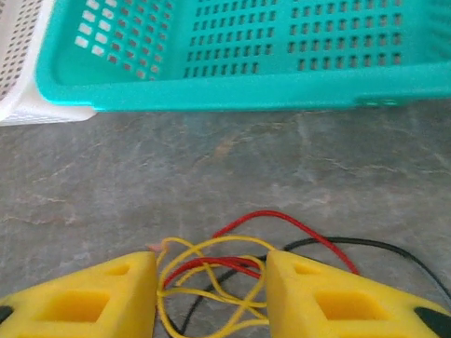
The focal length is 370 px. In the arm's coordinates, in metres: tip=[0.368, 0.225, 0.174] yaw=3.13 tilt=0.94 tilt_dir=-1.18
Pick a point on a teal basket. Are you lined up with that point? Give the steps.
Teal basket: at (186, 8)
Spot straight below the gripper: (331, 272)
Offset right in the picture ≈ -0.099 m
Offset up in the picture ≈ 0.228 m
Picture right, in the arm's axes = (cos(yaw), sin(yaw)) = (cos(3.13), sin(3.13)) = (-1.000, 0.012)
Picture up, in the arm's axes = (-sin(yaw), cos(yaw)) = (-0.012, -1.000)
Move = offset right * picture right + offset up * picture up = -0.099 * (-1.000, 0.012) + 0.228 * (-0.012, -1.000) = (0.096, -0.229) m
Target = tip + move = (0.368, 0.225) + (0.096, -0.229) = (0.464, -0.004) m
Distance to move = sqrt(0.096^2 + (-0.229)^2) = 0.248 m
Lined up (within 0.02 m)? 0.248 >= 0.02, so no
